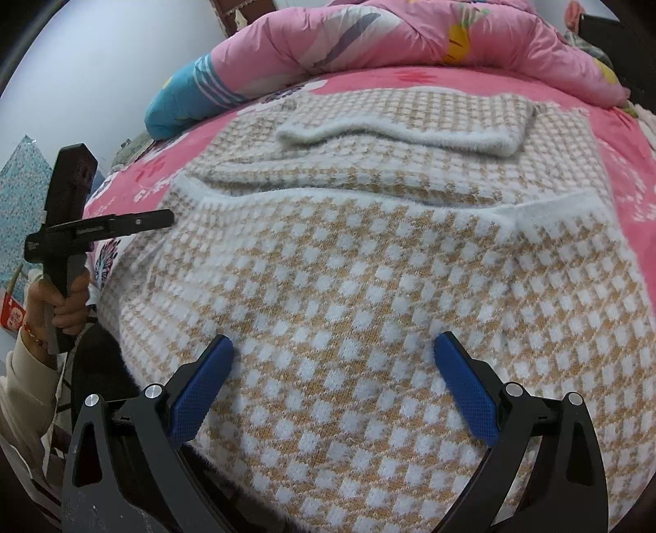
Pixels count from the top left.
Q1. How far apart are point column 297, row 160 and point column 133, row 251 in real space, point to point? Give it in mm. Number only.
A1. 200

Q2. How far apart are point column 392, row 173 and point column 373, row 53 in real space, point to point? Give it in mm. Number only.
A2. 649

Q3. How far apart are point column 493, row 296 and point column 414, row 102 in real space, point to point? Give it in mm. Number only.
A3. 171

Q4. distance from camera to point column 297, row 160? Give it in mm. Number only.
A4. 184

